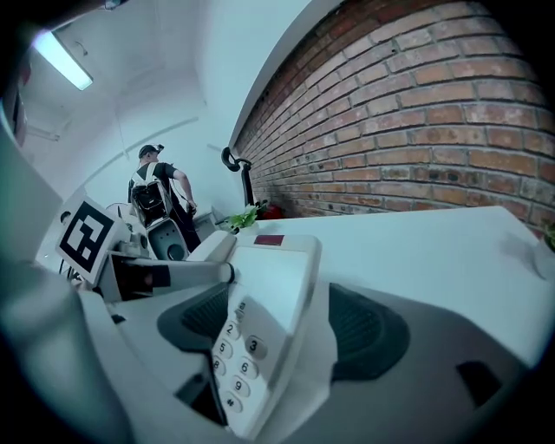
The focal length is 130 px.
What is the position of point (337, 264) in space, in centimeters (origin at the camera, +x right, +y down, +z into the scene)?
(9.7, 7.0, 19.1)

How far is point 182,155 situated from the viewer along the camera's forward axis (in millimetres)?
1548

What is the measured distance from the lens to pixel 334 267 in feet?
0.622

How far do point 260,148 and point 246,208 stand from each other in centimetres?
100.2

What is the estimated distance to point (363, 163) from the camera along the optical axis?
437 millimetres

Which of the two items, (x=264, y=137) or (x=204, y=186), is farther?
(x=204, y=186)

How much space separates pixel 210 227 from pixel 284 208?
931mm

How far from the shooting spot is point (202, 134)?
1.601m

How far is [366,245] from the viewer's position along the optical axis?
0.199m

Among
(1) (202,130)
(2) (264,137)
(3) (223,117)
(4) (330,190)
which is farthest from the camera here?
(1) (202,130)

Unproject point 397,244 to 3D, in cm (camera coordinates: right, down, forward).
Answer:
(19.8, 3.9, 16.8)

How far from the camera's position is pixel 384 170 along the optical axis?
37.7cm

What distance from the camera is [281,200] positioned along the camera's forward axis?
4.106 ft

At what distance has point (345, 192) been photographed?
58.5cm

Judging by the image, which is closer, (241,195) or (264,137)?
(264,137)

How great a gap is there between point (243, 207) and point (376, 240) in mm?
1978

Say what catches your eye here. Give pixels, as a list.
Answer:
- person [179, 176]

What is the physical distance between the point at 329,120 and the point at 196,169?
187.6 centimetres
